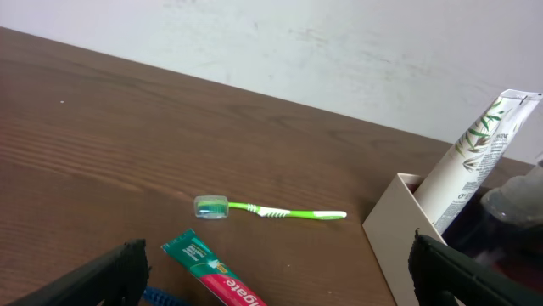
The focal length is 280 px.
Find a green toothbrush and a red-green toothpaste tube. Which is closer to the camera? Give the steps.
Green toothbrush: pixel (212, 205), depth ≈ 30.7 cm
Red-green toothpaste tube: pixel (185, 247), depth ≈ 25.8 cm
Compare the depths: 25.8 < 30.7
Answer: red-green toothpaste tube
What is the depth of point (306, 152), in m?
0.471
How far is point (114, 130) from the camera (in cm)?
38.3
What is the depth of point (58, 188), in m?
0.285
